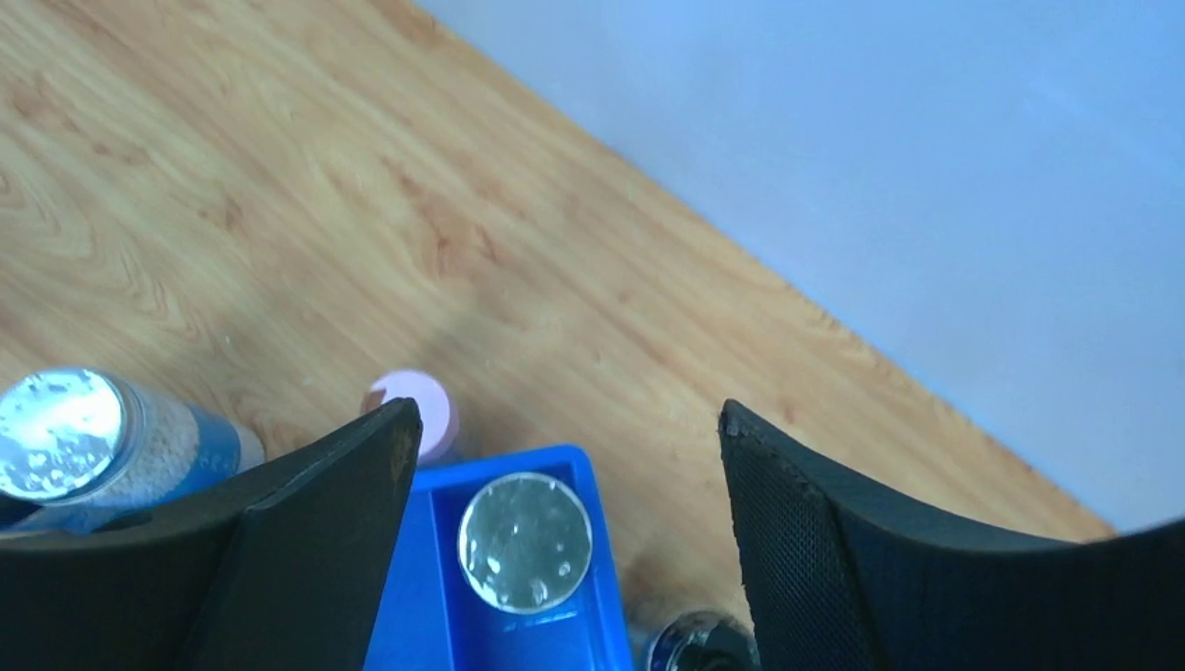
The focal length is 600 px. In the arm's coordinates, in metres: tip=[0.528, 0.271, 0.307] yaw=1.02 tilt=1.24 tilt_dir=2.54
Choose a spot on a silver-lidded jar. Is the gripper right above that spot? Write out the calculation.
Silver-lidded jar: at (109, 446)
Spot straight below the gripper: (538, 476)
Error right in the picture ≈ -0.182 m
Error up in the picture ≈ 0.009 m
Picture right, in the arm's axes = (cos(yaw), sin(yaw)) = (cos(1.02), sin(1.02)) = (0.523, 0.852)
Picture up, in the arm's axes = (-sin(yaw), cos(yaw)) = (-0.852, 0.523)
Move = error right × picture right + error up × picture up = -0.182 × (0.523, 0.852) + 0.009 × (-0.852, 0.523) = (-0.103, -0.150) m
Goal = tip + move = (0.528, 0.271) + (-0.103, -0.150) = (0.425, 0.121) m
Length of the move = √((-0.103)² + (-0.150)²) = 0.182 m
Lined up (within 0.02 m)? 0.182 ≥ 0.02, so no
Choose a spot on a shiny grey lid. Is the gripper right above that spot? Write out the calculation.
Shiny grey lid: at (59, 406)
Spot straight below the gripper: (538, 476)
Error right in the picture ≈ -0.206 m
Error up in the picture ≈ 0.026 m
Picture right, in the arm's axes = (cos(yaw), sin(yaw)) = (cos(1.02), sin(1.02)) = (0.523, 0.852)
Picture up, in the arm's axes = (-sin(yaw), cos(yaw)) = (-0.852, 0.523)
Move = error right × picture right + error up × picture up = -0.206 × (0.523, 0.852) + 0.026 × (-0.852, 0.523) = (-0.130, -0.162) m
Goal = tip + move = (0.528, 0.271) + (-0.130, -0.162) = (0.398, 0.109) m
Length of the move = √((-0.130)² + (-0.162)²) = 0.208 m
Lined up (within 0.02 m)? 0.208 ≥ 0.02, so no
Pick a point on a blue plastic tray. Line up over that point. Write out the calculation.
Blue plastic tray: at (425, 583)
Spot straight below the gripper: (538, 476)
Error right in the picture ≈ -0.063 m
Error up in the picture ≈ -0.049 m
Picture right, in the arm's axes = (cos(yaw), sin(yaw)) = (cos(1.02), sin(1.02)) = (0.523, 0.852)
Picture up, in the arm's axes = (-sin(yaw), cos(yaw)) = (-0.852, 0.523)
Move = error right × picture right + error up × picture up = -0.063 × (0.523, 0.852) + (-0.049) × (-0.852, 0.523) = (0.009, -0.079) m
Goal = tip + move = (0.528, 0.271) + (0.009, -0.079) = (0.537, 0.192) m
Length of the move = √(0.009² + (-0.079)²) = 0.080 m
Lined up before the move (within 0.02 m)? 0.080 ≥ 0.02, so no
